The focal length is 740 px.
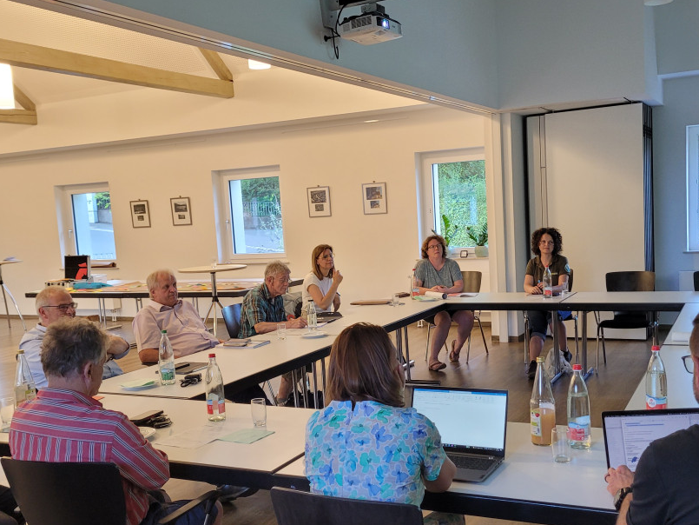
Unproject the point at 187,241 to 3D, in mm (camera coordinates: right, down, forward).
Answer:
(-2313, -295, 10760)

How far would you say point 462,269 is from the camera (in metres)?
8.99

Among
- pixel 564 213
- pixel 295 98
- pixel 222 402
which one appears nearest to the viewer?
pixel 222 402

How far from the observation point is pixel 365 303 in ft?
20.4

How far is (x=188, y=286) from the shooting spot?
30.9 feet

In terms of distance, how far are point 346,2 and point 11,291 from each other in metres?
9.83

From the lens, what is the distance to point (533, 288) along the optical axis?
6.09m

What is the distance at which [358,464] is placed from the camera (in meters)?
1.79

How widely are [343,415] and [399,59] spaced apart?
405 centimetres

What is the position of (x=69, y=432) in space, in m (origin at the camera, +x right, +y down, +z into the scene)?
(-0.83, 0.50, 2.19)

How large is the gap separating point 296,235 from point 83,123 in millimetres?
3553

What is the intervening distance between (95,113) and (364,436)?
9.91 m

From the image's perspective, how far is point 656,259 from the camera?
799 cm

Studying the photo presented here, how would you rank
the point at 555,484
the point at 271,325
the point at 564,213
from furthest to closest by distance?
the point at 564,213 > the point at 271,325 > the point at 555,484

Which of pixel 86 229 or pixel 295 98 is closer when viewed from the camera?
pixel 295 98

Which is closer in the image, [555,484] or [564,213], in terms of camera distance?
[555,484]

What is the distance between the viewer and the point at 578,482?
198 cm

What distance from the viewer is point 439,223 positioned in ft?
30.2

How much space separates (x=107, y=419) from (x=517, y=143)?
624cm

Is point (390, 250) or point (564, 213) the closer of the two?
point (564, 213)

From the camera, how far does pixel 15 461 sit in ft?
6.90

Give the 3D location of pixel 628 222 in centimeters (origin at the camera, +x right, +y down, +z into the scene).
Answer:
(278, -39, 737)

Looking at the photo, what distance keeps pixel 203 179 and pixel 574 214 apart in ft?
17.3
